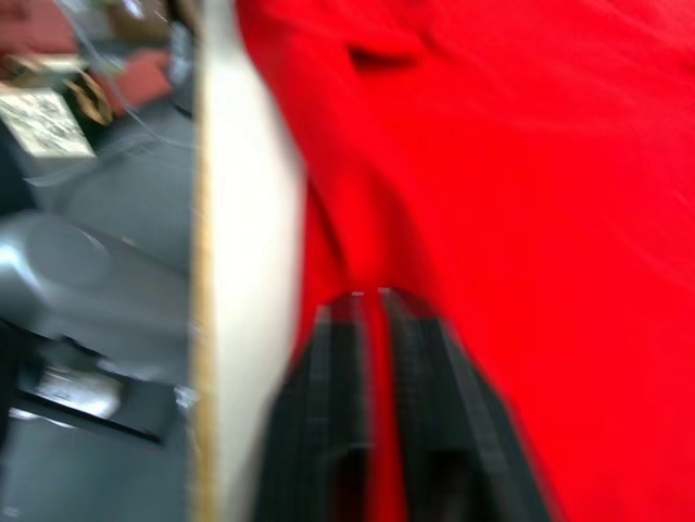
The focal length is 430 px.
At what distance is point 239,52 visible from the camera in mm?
245

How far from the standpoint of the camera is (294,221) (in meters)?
0.16

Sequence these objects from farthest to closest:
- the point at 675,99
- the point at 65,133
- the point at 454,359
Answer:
the point at 65,133 > the point at 675,99 > the point at 454,359

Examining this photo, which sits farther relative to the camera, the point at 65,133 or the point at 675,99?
the point at 65,133

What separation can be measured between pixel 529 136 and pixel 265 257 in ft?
0.38

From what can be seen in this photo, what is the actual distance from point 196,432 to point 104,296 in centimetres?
24.0

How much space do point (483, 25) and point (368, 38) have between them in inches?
2.92

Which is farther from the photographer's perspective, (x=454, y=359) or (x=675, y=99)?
(x=675, y=99)

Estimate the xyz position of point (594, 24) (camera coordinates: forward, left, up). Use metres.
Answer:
(0.236, -0.136, 0.130)

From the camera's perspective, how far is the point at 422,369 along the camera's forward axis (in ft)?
0.22

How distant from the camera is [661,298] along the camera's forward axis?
12.6cm

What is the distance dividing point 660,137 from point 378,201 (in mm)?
130

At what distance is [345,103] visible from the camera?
17.0 cm

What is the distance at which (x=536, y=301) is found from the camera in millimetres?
127

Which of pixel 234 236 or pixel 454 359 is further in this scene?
pixel 234 236

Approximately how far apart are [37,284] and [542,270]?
0.983 feet

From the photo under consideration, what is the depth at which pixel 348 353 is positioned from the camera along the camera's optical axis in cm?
7.0

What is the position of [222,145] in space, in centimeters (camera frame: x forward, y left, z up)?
(19.3, 5.8, 5.1)

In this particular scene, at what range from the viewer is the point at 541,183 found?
0.516 ft

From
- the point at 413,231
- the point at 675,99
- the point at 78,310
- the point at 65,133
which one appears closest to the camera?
the point at 413,231

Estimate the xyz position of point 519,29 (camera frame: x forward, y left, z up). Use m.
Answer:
(0.235, -0.094, 0.126)

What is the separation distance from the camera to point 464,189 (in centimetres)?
15.7

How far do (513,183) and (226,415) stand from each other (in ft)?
0.41
